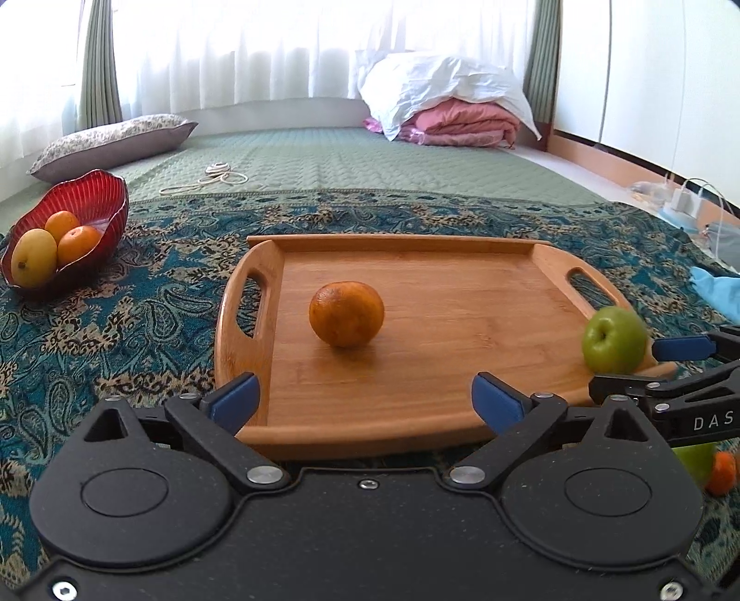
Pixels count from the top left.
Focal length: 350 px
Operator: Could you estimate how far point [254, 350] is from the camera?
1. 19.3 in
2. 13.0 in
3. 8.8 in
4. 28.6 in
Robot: 3
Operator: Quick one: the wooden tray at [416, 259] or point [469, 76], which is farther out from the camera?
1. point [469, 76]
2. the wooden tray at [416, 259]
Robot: 1
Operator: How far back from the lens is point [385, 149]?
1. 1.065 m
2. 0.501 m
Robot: 1
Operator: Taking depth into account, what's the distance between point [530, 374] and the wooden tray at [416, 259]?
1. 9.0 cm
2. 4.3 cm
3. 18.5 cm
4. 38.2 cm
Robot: 3
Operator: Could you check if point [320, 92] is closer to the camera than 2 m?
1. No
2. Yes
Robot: 2
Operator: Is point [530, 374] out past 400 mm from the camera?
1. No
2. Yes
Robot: 1
